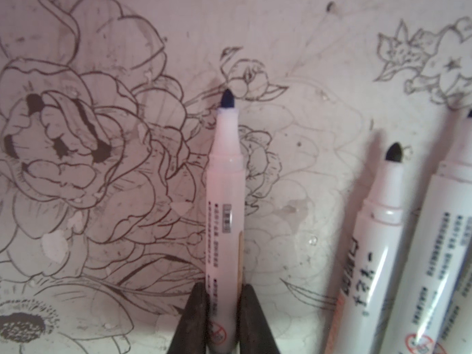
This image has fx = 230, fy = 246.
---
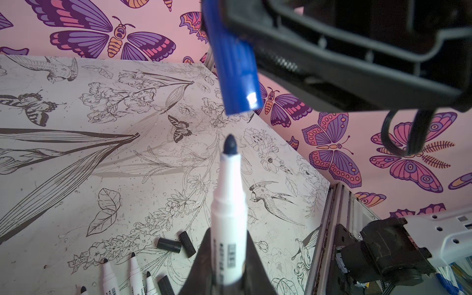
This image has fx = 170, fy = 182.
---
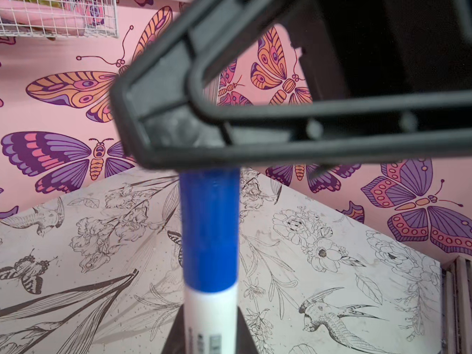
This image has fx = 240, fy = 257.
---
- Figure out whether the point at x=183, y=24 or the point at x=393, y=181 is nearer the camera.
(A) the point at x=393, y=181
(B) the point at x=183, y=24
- (B)
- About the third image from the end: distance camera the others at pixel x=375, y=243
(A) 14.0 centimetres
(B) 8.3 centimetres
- (B)
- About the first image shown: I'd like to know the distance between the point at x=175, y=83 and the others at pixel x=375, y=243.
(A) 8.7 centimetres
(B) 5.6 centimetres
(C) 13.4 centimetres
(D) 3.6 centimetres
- (A)
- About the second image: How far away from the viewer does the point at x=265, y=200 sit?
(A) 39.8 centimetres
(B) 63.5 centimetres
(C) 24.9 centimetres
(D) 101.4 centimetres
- (A)
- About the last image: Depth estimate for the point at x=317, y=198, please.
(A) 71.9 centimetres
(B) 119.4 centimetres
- (A)
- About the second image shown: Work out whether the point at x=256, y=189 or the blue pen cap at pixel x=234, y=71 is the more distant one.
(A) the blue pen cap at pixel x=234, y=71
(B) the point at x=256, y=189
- (B)
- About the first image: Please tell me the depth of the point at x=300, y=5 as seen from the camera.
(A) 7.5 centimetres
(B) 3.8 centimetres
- (A)
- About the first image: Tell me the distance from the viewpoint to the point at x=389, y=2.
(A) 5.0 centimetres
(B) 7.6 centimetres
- (B)
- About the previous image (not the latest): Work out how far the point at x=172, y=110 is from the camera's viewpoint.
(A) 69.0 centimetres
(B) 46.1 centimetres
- (B)
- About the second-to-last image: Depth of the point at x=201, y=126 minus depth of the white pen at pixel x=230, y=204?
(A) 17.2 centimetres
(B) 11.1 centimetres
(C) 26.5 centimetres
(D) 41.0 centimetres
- (D)
